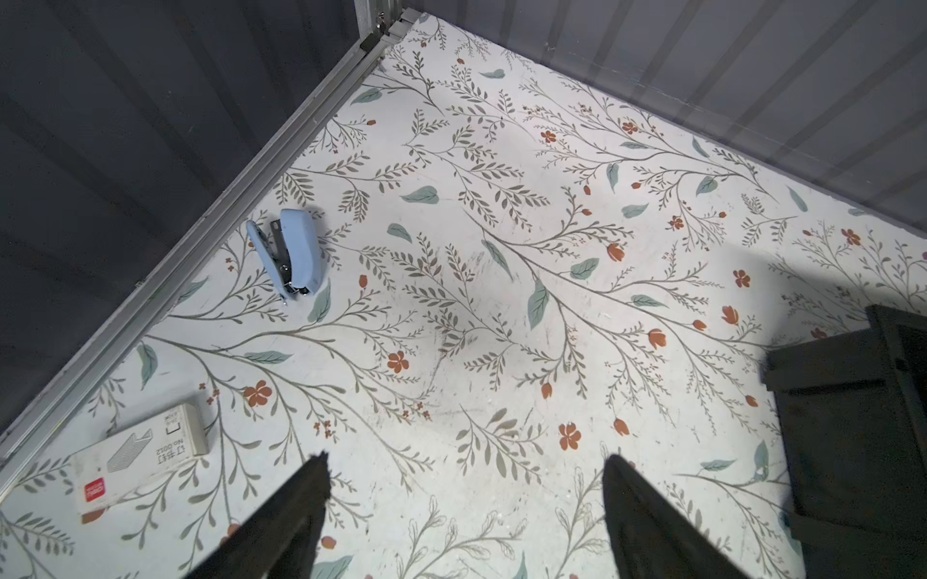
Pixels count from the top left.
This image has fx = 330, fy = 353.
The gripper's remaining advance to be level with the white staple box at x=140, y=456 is 0.057 meters.
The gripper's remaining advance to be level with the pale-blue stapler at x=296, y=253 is 0.145 meters.
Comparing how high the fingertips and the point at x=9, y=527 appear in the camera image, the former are higher.
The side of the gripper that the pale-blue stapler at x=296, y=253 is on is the left.
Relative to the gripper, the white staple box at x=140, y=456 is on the left.
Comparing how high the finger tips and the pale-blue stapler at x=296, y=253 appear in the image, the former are lower.
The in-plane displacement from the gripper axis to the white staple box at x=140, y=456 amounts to 0.177 meters left and 0.069 meters down.
